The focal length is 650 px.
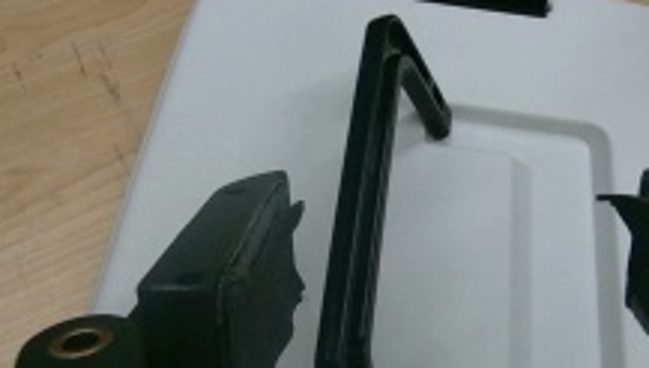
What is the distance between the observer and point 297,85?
220mm

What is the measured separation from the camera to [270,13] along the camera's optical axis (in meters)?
0.24

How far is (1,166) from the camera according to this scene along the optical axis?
0.748 ft

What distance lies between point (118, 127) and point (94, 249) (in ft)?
0.15

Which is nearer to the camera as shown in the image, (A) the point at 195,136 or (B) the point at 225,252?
(B) the point at 225,252

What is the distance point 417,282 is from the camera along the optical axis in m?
0.18

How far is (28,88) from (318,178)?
11.2 centimetres

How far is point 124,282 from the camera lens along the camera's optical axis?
0.18 metres

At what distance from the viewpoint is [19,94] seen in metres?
0.24

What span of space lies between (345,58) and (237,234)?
0.15 metres

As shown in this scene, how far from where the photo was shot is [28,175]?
226mm

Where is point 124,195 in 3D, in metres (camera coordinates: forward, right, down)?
(0.222, -0.063, 0.004)

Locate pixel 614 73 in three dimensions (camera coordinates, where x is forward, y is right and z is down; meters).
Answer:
(0.219, 0.102, -0.039)

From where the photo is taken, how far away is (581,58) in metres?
0.22

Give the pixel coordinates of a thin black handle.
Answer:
(366, 237)

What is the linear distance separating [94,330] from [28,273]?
0.473 feet

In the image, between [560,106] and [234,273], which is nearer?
[234,273]

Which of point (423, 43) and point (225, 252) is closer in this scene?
point (225, 252)
